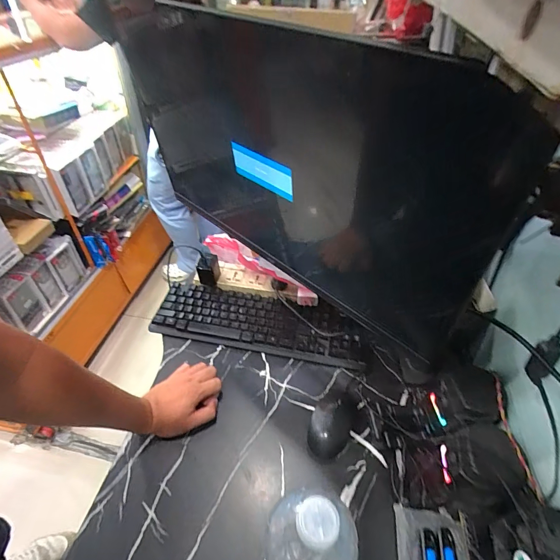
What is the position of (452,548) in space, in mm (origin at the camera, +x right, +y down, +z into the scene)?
(207, 322, 416)

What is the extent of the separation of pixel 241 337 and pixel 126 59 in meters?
1.27

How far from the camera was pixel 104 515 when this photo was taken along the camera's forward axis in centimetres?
46.8

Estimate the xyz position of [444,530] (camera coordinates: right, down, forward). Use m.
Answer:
(0.205, 0.312, 0.431)

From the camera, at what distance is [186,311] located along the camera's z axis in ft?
2.30

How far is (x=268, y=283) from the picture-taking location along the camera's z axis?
737 millimetres

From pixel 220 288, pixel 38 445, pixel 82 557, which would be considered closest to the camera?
pixel 82 557

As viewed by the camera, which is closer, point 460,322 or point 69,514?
point 460,322

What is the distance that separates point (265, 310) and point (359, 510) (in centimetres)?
36.8

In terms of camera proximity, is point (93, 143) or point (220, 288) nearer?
point (220, 288)

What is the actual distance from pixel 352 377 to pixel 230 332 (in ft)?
0.80

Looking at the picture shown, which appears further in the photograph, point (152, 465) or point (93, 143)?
point (93, 143)

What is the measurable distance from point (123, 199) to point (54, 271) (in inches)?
18.08

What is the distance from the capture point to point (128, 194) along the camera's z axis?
1.63m

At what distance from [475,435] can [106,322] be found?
165.6 cm

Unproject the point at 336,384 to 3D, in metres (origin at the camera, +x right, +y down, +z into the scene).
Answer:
(0.101, 0.187, 0.619)

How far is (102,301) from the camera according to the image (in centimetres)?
160.2

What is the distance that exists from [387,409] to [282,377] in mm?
185

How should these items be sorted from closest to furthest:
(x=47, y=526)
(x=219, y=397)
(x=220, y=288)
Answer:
(x=219, y=397)
(x=220, y=288)
(x=47, y=526)

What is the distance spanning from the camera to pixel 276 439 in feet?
1.79

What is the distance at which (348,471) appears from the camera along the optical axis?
1.686 ft

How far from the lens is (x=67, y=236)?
1335 mm

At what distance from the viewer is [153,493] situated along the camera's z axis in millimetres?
487
